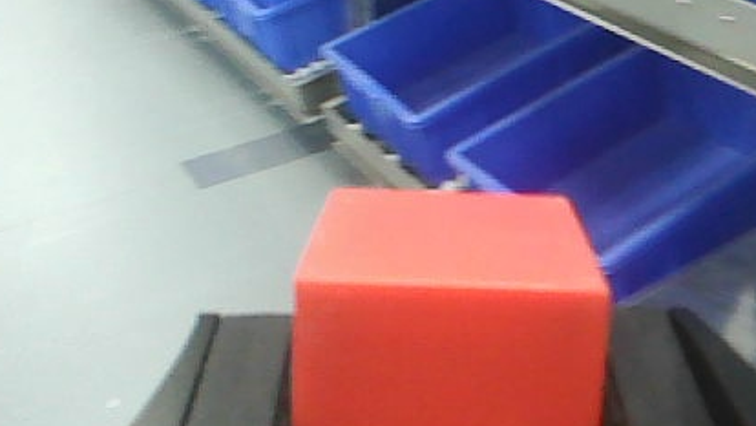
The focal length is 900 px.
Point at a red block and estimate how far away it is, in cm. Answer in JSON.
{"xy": [451, 335], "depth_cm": 9.6}
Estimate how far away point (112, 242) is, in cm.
191.9
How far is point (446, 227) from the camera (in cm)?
10.8
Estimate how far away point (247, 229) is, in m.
1.97
